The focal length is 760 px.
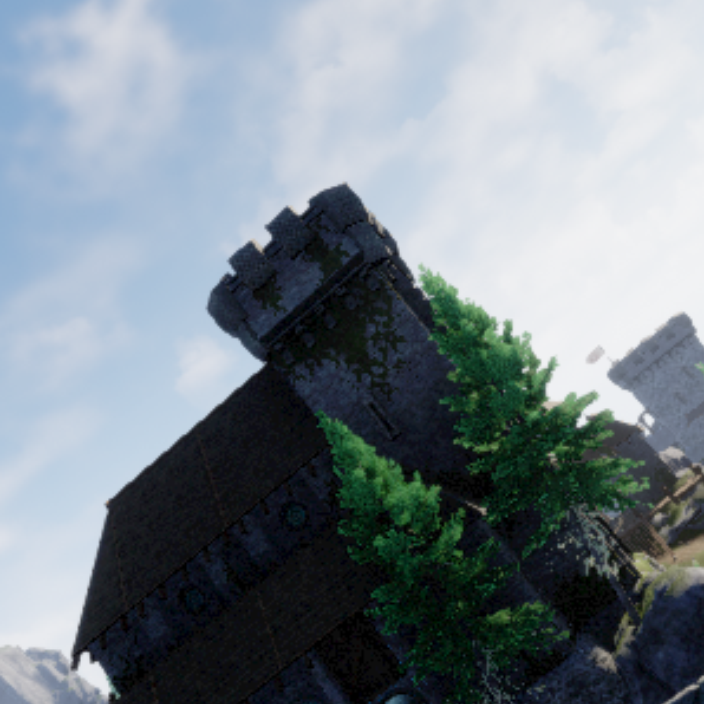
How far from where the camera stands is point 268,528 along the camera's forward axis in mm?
32156

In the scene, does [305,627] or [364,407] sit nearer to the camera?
[305,627]

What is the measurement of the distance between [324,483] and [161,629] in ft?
32.3

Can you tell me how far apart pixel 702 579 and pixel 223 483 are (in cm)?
1992

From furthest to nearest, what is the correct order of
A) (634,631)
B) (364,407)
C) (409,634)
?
(364,407) > (409,634) > (634,631)

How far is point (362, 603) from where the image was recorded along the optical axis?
27128mm

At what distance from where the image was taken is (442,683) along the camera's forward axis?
26.5 m

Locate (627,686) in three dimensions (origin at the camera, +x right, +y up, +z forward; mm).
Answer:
(8944, -10901, 23706)

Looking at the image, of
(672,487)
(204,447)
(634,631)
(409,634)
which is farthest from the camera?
(672,487)

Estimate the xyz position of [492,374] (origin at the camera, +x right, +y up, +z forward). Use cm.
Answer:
(450, -79, 2385)

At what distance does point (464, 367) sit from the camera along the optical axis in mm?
24148

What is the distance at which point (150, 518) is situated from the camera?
35.4 metres

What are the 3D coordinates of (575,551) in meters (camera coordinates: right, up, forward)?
(8.63, -7.77, 28.49)

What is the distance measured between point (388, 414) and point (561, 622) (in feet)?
34.1

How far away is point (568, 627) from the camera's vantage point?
1072 inches

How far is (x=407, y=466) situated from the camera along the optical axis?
3073cm

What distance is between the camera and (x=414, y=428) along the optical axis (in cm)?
3081

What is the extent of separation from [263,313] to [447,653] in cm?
1648

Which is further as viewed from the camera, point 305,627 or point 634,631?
point 305,627

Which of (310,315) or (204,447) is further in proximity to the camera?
(204,447)

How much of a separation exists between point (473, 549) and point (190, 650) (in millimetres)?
12793

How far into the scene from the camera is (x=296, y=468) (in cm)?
3147

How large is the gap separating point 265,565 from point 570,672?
13141 millimetres
